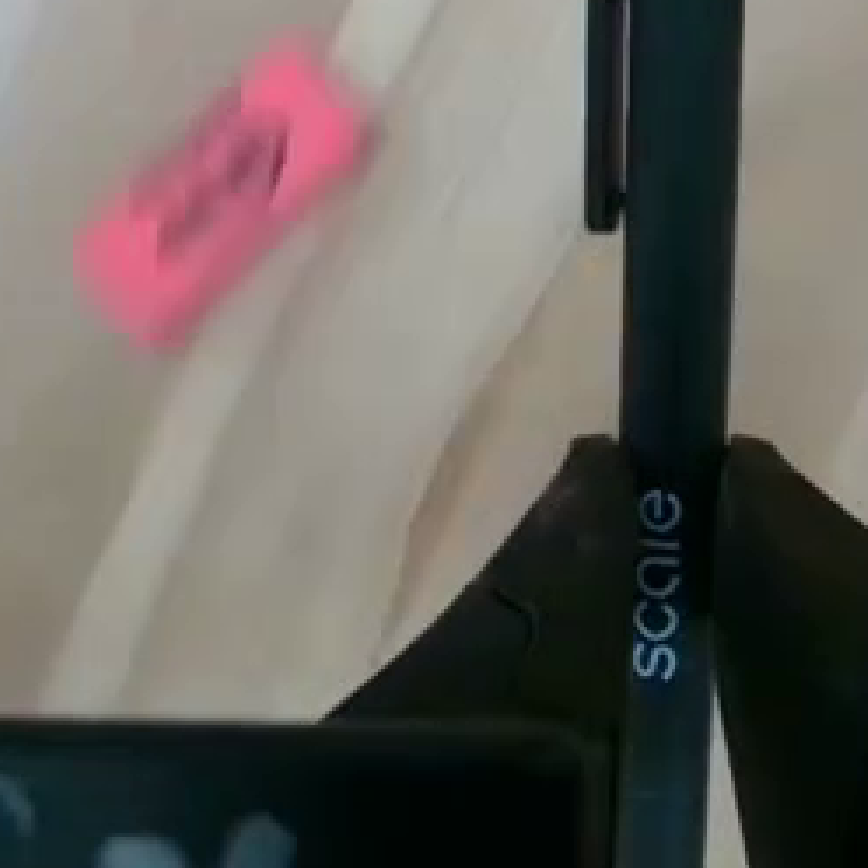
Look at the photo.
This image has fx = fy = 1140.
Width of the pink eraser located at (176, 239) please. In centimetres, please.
2.0
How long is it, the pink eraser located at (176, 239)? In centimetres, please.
5.0
